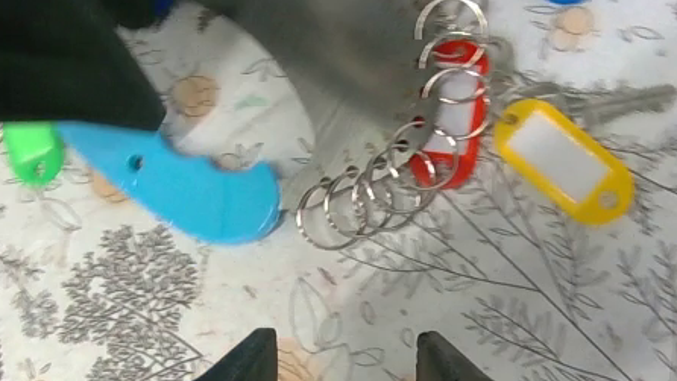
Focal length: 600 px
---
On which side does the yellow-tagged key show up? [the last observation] right
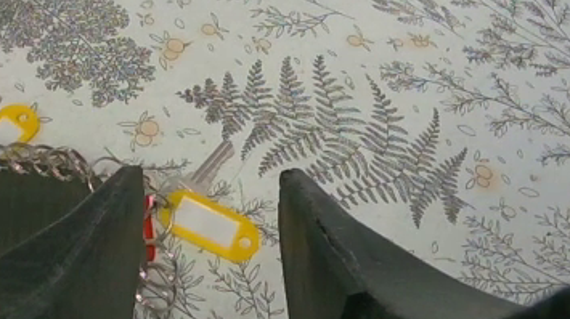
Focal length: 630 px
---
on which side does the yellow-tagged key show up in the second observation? left
